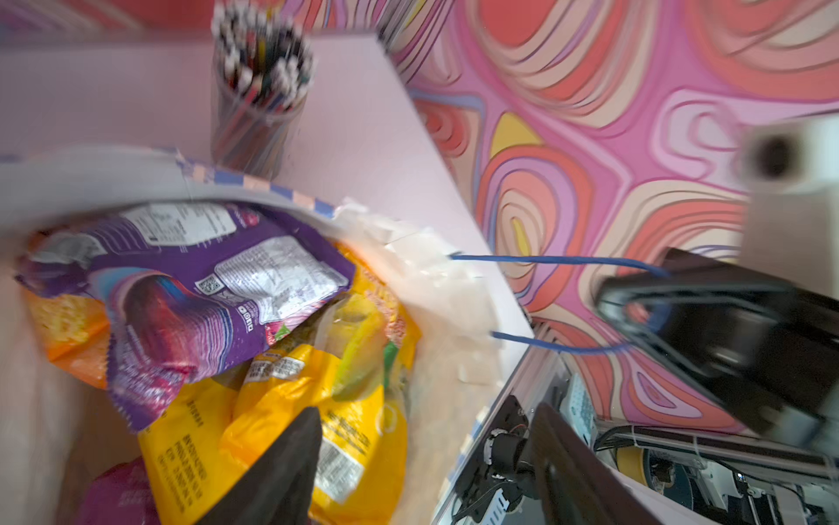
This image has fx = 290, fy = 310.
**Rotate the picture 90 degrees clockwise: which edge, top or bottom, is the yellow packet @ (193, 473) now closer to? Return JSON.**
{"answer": "top"}

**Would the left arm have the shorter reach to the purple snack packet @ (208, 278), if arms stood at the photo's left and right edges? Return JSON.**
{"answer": "yes"}

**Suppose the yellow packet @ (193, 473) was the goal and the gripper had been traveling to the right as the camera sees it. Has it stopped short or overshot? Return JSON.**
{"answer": "overshot"}

